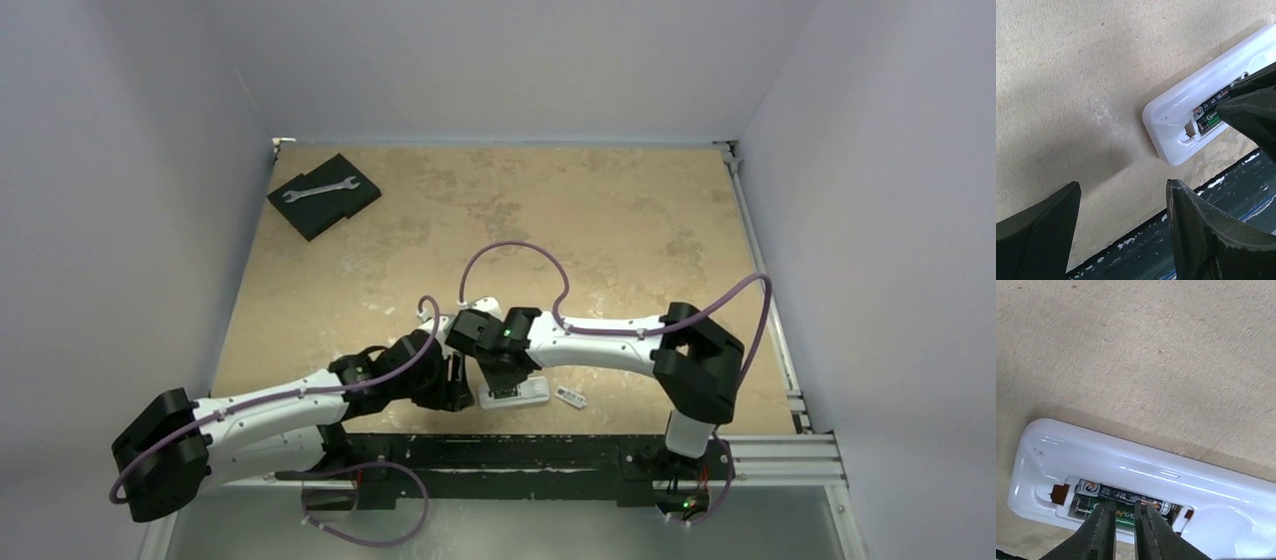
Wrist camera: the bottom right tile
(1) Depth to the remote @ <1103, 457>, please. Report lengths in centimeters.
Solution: Maybe 14.9 cm.
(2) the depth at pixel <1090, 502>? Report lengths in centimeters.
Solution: That's 15.9 cm.
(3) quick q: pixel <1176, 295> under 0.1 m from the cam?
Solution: nope
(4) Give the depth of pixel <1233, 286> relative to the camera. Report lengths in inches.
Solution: It's roughly 5.5 in from the lens.
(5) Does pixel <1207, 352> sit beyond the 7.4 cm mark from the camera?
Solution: yep
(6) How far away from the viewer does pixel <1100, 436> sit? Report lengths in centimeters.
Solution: The camera is 15.6 cm from pixel <1100, 436>.
